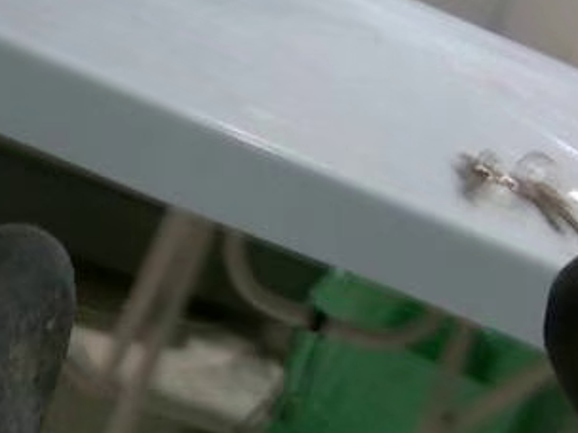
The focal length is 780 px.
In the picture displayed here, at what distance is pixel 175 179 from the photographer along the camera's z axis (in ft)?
1.063

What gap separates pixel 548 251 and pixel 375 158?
91 mm

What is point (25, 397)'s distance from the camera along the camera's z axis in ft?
0.272

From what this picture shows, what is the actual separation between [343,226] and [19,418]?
0.857 ft

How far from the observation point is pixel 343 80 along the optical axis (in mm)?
480

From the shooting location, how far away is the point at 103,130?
316mm

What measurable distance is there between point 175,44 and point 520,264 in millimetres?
207

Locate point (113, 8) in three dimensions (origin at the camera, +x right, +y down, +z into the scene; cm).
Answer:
(-9.6, -11.4, 41.4)

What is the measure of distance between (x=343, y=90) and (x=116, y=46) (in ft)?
0.498

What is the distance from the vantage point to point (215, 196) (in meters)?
0.328

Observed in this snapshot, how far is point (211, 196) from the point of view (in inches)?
12.91

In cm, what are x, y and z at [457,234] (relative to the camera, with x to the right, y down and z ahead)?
(7.5, 0.8, 34.3)

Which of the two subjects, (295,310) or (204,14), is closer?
(204,14)

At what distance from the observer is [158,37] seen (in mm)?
403

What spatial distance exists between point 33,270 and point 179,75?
11.24 inches

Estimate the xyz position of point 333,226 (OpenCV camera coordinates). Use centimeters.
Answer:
(2.0, 0.4, 33.7)

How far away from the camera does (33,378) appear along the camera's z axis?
0.281 ft

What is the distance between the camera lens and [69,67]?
1.023ft

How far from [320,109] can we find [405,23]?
42.2 cm
